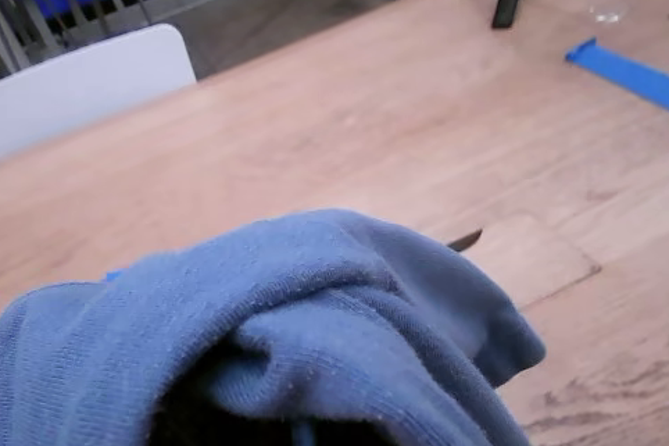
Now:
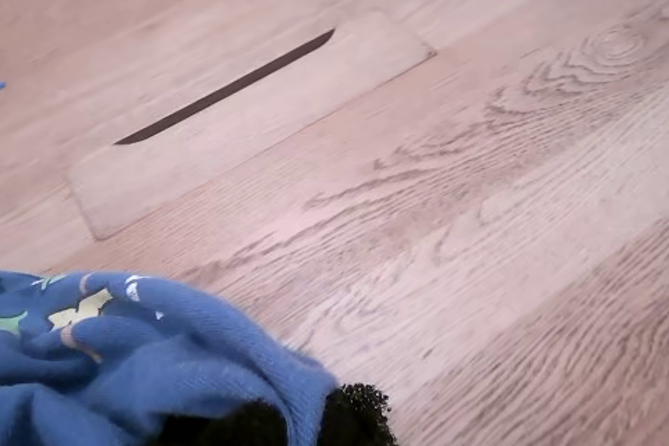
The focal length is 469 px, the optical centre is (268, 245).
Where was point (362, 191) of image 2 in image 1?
[536, 431]
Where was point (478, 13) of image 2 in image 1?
[643, 226]
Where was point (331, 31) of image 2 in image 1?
[477, 232]
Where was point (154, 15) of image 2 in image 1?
[298, 202]
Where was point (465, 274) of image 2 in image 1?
out of view
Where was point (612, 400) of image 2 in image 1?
out of view
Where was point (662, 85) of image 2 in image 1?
out of view
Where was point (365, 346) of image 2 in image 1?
out of view
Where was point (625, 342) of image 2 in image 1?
out of view
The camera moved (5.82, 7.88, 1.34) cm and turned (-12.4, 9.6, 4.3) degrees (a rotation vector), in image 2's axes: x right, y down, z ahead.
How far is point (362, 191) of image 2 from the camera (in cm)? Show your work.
Same point in image 1: (536, 431)
Lens distortion: small
With the camera's turn undone = (536, 431) rotated by (12.4, -9.6, -4.3) degrees = (437, 297)
Disparity in y = 297 − 191 = 106 px
Pixels from centre = 297 − 245 = 52 px
Depth = (focal length × move down − pixels from centre × move ahead) / disparity = (469 × 7.88 − 52 × 1.34) / 106 = (3695.72 − 69.68) / 106 = 3626.04 / 106 = 34.2 cm
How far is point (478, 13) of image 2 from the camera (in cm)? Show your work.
Same point in image 1: (643, 226)
Lens distortion: small
With the camera's turn undone = (643, 226) rotated by (12.4, -9.6, -4.3) degrees = (533, 106)
Disparity in y = 106 − 13 = 93 px
Pixels from centre = 106 − 245 = -139 px
Depth = (focal length × move down − pixels from centre × move ahead) / disparity = (469 × 7.88 − (-139) × 1.34) / 93 = (3695.72 − (-186.26)) / 93 = 3881.98 / 93 = 41.7 cm
